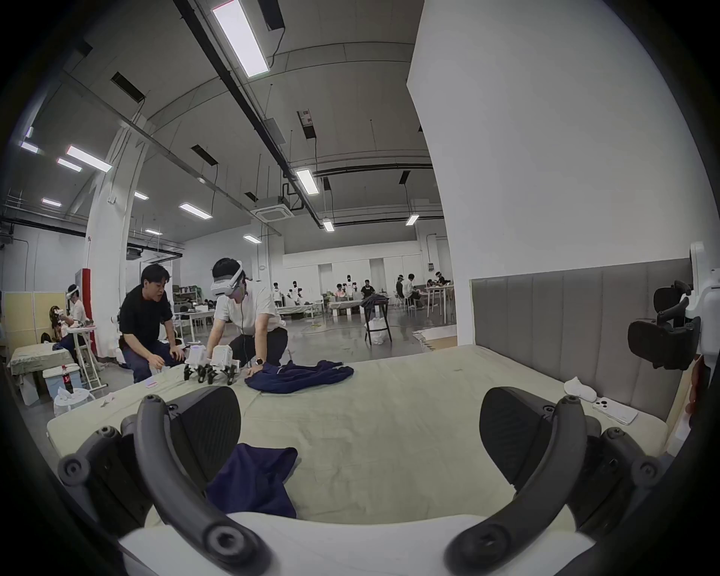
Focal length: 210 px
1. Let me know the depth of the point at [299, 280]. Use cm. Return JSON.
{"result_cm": 800.9}
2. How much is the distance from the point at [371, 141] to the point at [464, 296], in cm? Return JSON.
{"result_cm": 586.0}
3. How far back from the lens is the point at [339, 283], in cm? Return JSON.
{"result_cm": 798.8}
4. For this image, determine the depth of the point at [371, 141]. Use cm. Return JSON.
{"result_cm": 531.3}
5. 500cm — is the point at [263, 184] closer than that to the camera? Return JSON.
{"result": false}
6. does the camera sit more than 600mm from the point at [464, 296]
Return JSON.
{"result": true}
